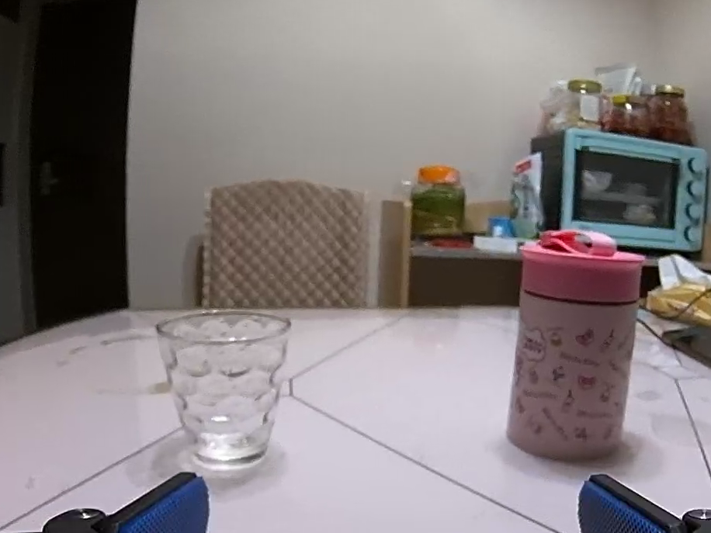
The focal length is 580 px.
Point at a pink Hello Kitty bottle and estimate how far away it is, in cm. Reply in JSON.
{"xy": [577, 285], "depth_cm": 35.3}
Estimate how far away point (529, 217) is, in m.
1.466
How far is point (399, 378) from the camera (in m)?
0.550
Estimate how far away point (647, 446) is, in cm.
40.2
